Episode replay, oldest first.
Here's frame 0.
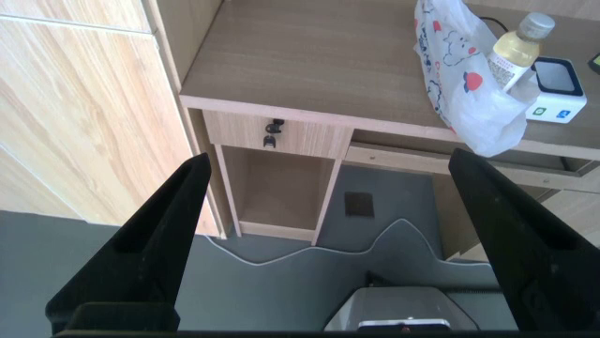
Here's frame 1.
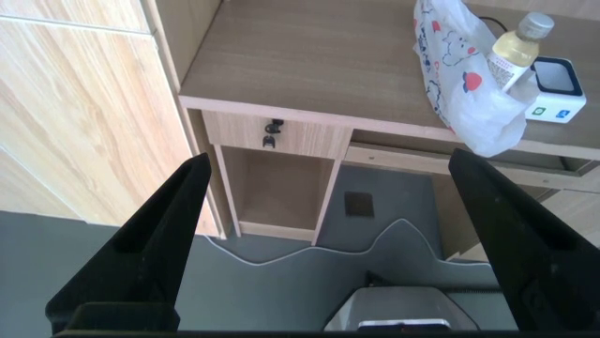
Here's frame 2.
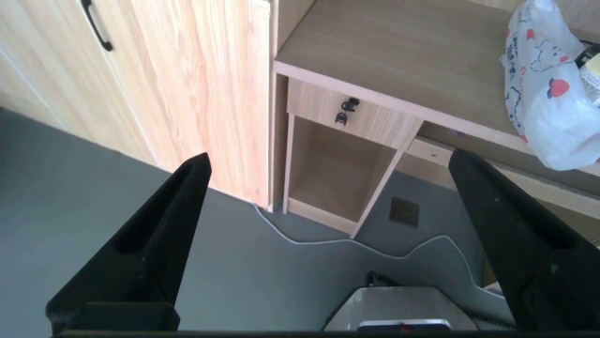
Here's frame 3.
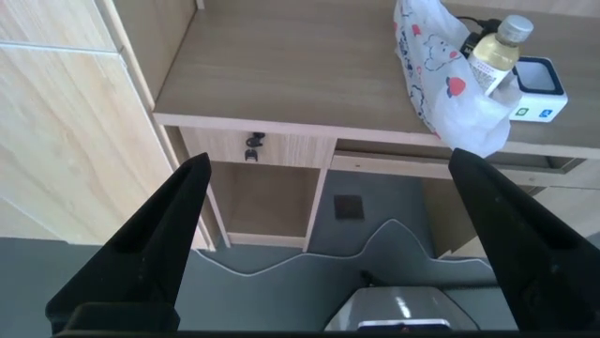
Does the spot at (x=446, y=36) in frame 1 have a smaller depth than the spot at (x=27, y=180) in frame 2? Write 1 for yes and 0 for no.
1

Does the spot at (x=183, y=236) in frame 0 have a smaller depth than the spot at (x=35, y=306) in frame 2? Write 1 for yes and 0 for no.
1

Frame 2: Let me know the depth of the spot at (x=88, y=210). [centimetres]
110.7 cm

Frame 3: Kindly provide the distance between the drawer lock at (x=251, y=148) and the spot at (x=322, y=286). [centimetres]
64.5 cm

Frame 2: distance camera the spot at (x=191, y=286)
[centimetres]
98.9 cm

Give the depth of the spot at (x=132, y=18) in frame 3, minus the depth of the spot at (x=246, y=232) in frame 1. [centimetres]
-65.9 cm

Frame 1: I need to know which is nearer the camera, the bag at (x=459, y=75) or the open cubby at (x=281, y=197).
the bag

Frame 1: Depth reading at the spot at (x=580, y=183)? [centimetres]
63.4 cm

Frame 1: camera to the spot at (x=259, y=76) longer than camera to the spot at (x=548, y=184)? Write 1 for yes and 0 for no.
0

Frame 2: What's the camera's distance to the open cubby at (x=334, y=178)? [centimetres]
109.8 cm

